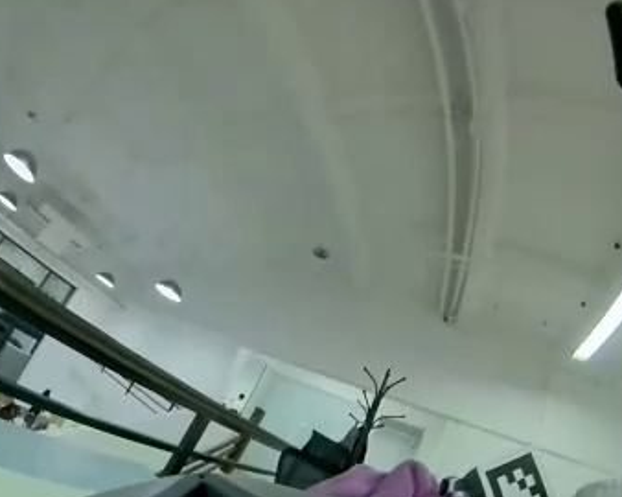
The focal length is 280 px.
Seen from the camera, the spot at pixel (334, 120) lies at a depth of 287.4 cm.
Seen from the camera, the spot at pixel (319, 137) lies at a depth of 302.6 cm.
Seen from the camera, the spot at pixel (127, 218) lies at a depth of 435.5 cm.
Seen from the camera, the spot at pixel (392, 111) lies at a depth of 269.4 cm.
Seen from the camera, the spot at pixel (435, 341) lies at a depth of 423.0 cm.
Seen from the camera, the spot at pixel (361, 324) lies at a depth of 441.7 cm.
